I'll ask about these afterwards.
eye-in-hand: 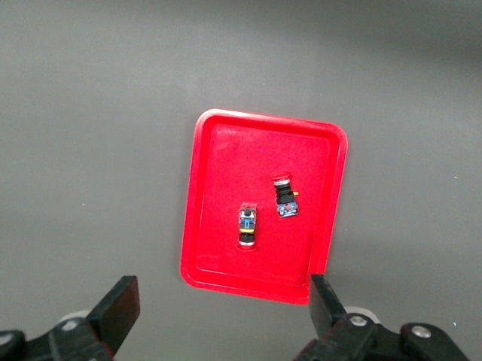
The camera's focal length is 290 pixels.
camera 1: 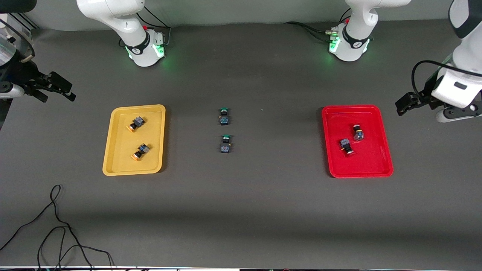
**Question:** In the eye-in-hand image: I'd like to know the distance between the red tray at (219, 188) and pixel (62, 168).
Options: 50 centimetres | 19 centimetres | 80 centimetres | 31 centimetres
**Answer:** 31 centimetres

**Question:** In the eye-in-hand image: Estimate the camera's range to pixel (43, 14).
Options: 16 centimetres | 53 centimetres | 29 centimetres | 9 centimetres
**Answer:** 53 centimetres

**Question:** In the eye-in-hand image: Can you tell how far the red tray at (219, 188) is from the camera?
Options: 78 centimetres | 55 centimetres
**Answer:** 55 centimetres

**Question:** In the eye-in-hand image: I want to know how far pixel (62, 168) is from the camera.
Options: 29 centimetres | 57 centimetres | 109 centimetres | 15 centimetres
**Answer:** 57 centimetres

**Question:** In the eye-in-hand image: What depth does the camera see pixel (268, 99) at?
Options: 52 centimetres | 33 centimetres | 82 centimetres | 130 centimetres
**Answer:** 52 centimetres

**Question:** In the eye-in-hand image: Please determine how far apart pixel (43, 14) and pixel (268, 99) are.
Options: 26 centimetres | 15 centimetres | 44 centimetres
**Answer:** 44 centimetres

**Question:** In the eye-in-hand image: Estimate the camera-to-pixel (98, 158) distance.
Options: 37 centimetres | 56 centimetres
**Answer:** 56 centimetres

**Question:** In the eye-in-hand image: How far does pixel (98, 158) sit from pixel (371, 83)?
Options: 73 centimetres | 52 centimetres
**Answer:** 52 centimetres

